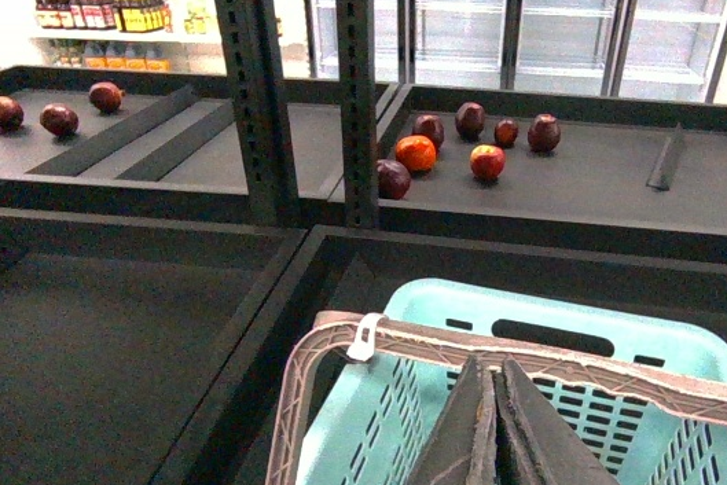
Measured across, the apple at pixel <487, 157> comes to 8 cm.
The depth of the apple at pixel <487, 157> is 122 cm.
